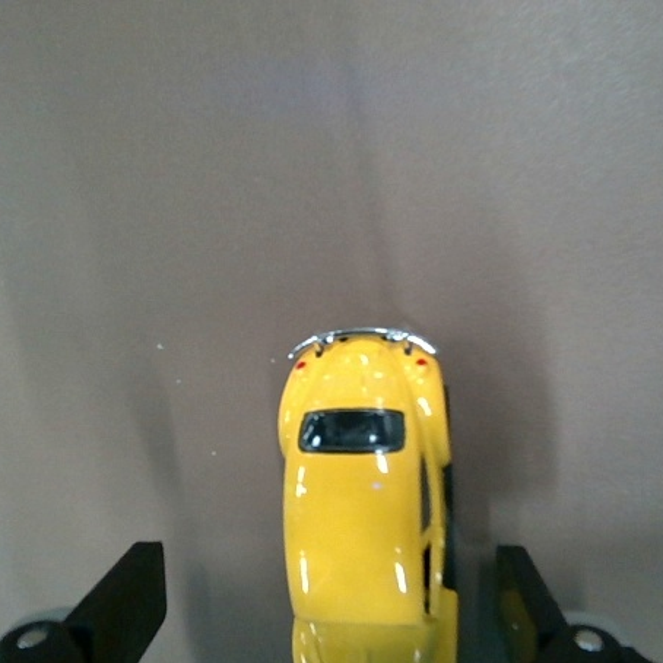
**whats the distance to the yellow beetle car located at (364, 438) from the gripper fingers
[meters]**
0.046 meters

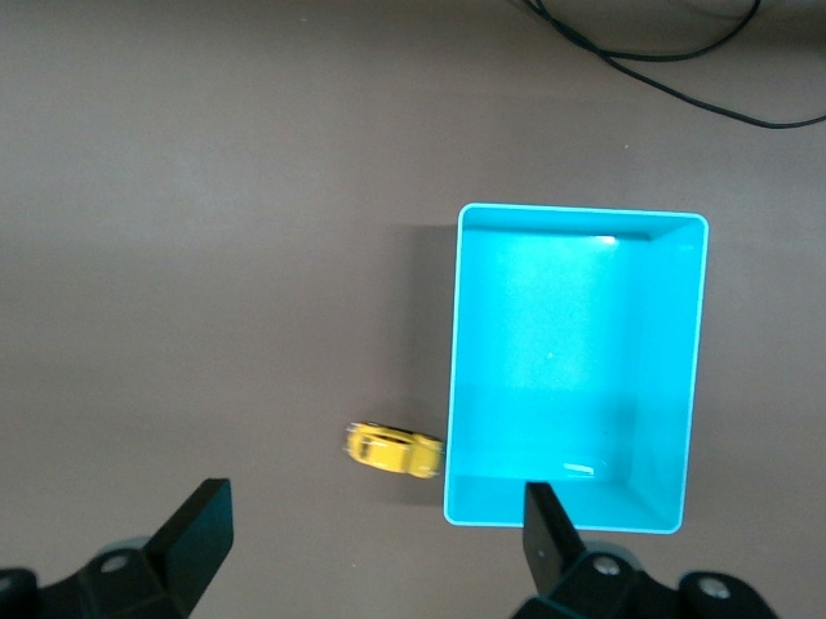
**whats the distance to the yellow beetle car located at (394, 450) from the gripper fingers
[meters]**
0.414 meters

